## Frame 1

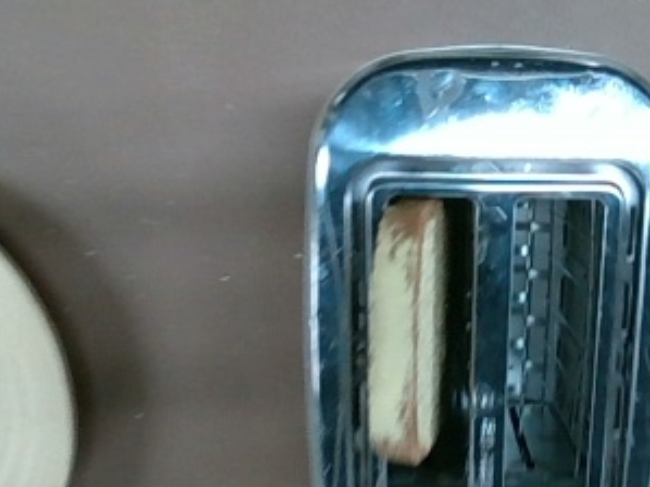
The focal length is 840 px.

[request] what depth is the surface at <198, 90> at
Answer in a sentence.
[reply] The depth is 52.7 centimetres.
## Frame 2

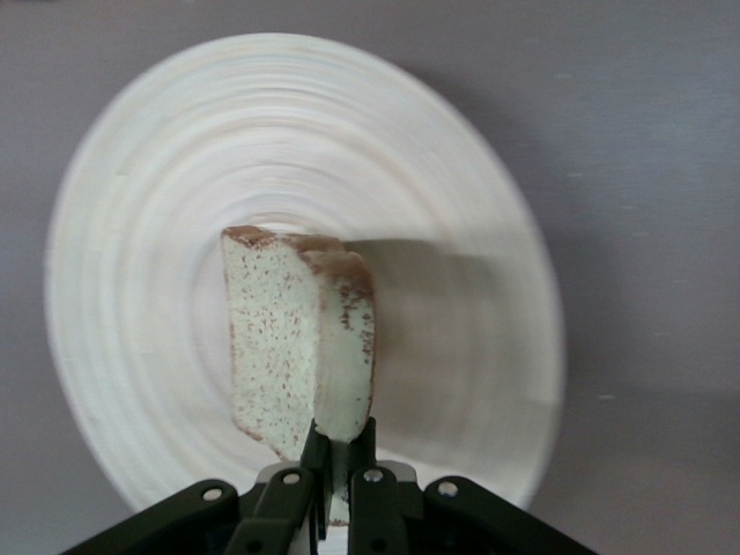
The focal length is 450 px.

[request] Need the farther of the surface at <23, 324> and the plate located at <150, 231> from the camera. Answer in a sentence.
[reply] The farther one is the surface at <23, 324>.
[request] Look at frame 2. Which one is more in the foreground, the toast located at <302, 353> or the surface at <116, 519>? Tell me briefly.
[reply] Should be the toast located at <302, 353>.
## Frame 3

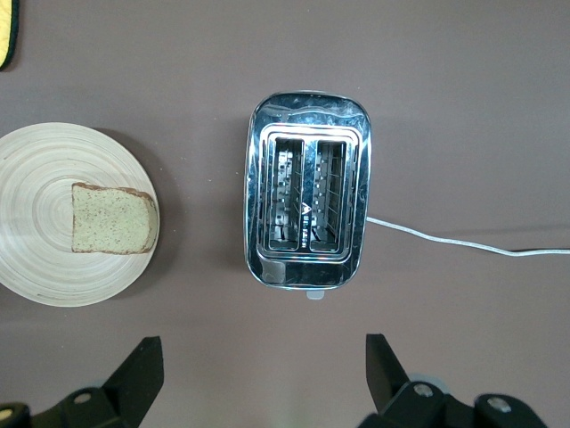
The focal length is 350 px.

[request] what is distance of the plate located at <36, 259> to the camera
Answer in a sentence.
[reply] The camera is 59.2 centimetres from the plate located at <36, 259>.
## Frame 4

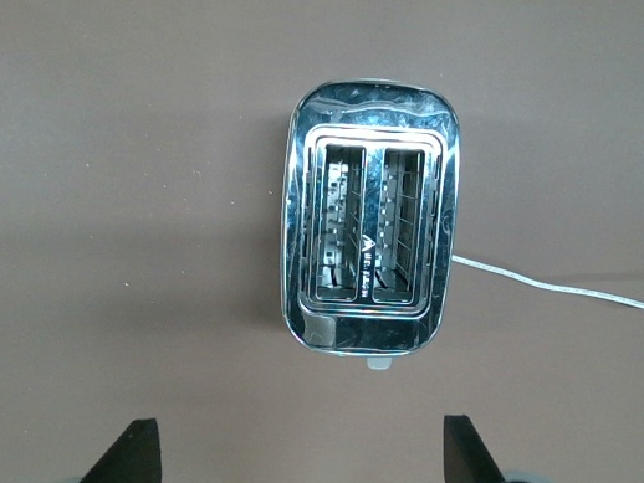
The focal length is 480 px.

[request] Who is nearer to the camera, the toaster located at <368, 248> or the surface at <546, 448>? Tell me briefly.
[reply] The toaster located at <368, 248>, by the look of it.
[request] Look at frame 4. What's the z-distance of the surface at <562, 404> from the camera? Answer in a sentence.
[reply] The depth is 64.6 centimetres.
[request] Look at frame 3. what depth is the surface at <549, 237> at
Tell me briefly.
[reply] About 64.0 centimetres from the camera.
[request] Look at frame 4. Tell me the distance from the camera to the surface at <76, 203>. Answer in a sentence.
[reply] The surface at <76, 203> sits about 60.0 centimetres away.
